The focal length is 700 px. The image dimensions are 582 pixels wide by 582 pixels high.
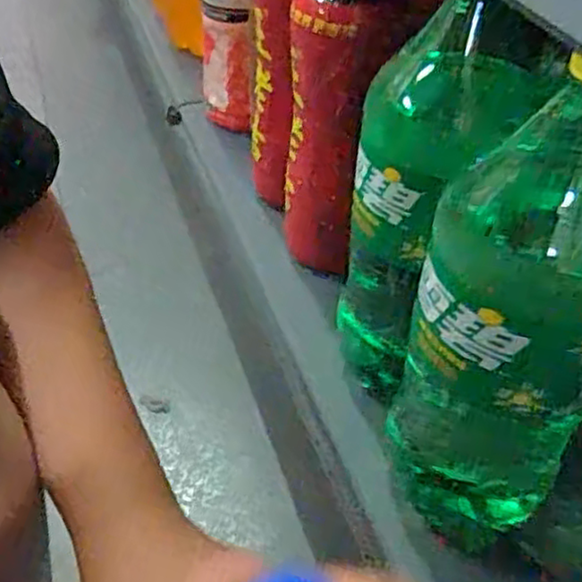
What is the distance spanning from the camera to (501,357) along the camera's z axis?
1.153 ft

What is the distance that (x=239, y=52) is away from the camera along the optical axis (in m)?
0.749

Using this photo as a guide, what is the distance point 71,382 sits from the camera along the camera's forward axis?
1.074 feet

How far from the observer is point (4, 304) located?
330mm

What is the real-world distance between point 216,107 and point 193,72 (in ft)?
0.581

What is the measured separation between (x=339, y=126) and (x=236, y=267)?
0.690 ft

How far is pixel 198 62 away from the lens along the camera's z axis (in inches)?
37.94

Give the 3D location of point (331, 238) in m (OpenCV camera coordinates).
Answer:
(0.034, -0.049, 0.637)

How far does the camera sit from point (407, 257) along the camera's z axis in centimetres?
45.2

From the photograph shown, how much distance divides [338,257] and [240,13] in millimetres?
285

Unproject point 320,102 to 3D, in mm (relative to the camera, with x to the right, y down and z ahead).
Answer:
(22, -151, 558)

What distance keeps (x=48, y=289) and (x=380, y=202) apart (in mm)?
207

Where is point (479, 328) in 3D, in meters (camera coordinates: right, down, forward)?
(0.088, 0.017, 0.348)

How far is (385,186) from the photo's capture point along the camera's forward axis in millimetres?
427

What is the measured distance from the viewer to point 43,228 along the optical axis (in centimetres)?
35.6

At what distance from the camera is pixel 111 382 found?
336 mm
